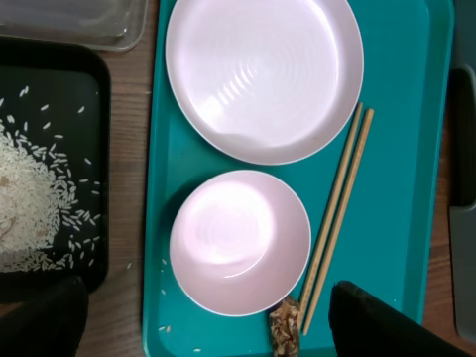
Hey, quick one: is the teal tray near <380, 259> or the black tray near <62, 69> closer to the gripper's fingertips?
the black tray
Quick check: is the big white plate near <265, 55> more than 35 cm away from the fingertips on the gripper, as the crow flies?
no
